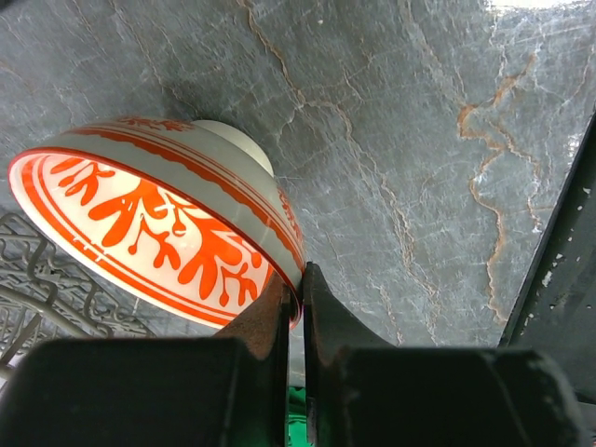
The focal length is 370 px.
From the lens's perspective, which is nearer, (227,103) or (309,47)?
(309,47)

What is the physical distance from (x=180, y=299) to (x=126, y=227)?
42 millimetres

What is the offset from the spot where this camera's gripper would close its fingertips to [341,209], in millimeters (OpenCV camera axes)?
(21, -26, 32)

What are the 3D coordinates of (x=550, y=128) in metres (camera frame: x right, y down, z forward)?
(0.087, -0.033, 0.127)

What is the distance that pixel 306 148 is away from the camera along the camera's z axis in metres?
0.159

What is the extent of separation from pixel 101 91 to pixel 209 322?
11.7 centimetres

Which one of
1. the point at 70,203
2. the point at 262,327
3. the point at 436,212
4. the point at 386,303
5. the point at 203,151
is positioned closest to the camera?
the point at 262,327

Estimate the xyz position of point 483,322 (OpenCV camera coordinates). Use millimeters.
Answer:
(112, 61, 226)

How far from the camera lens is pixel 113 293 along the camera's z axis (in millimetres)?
337

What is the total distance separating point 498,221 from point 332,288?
110mm

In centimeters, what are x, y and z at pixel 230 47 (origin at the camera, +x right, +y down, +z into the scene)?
(-2.7, -6.5, 13.3)

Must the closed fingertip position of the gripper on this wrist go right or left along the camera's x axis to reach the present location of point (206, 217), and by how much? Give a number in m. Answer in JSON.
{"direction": "left", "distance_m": 0.043}

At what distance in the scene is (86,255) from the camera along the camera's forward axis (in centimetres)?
15.5

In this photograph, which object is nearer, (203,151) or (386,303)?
(203,151)

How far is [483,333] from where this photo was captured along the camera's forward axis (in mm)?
235

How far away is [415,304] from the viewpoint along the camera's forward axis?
0.228 m

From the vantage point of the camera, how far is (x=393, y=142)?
14.6 centimetres

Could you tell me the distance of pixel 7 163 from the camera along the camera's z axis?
22.3cm

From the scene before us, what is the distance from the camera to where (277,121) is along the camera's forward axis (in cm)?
15.2

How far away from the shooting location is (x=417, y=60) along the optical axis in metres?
0.120

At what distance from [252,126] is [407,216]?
8.3cm

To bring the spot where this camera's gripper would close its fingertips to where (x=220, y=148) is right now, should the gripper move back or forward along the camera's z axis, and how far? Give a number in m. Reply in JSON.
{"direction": "back", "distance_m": 0.037}

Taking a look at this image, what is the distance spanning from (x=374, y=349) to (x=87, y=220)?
0.500 ft

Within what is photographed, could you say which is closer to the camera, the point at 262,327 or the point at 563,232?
the point at 262,327

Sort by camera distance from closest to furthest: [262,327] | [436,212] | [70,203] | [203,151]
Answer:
[262,327] < [203,151] < [70,203] < [436,212]

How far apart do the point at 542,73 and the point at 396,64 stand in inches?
1.79

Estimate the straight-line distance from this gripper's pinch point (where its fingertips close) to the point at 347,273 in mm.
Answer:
78
